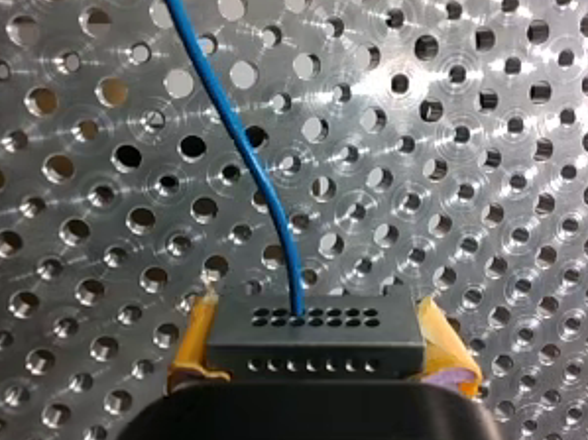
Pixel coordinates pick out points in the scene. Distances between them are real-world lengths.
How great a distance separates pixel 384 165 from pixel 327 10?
0.053 m

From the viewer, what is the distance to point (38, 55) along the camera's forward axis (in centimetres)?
17.4

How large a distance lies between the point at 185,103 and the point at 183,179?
24 millimetres

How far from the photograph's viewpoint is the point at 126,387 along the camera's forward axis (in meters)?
0.200

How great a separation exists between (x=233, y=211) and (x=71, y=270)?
0.054 m

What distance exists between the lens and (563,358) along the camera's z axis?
0.231 metres

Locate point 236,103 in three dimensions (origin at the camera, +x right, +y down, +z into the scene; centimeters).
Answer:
(-1.8, -3.7, 18.7)

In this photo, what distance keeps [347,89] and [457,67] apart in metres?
0.038

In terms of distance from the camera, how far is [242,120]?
0.189 m

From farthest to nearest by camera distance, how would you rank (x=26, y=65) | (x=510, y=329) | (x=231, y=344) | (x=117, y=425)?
(x=510, y=329), (x=117, y=425), (x=26, y=65), (x=231, y=344)

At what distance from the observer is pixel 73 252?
18.8 cm

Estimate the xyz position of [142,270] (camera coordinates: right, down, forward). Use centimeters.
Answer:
(-4.9, 1.6, 19.3)

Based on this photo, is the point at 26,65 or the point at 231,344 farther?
the point at 26,65

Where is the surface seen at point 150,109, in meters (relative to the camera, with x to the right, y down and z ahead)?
(-0.044, -0.034, 0.183)

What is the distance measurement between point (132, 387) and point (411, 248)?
0.108 metres

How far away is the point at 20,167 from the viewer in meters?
0.180

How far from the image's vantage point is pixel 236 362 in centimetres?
12.0

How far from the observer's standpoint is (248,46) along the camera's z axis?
184 millimetres

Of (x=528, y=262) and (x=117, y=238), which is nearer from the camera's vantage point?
(x=117, y=238)

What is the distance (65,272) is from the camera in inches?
7.44

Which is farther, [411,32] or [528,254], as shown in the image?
[528,254]

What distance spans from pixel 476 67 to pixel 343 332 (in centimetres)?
12.0

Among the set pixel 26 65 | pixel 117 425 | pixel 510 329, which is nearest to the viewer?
pixel 26 65
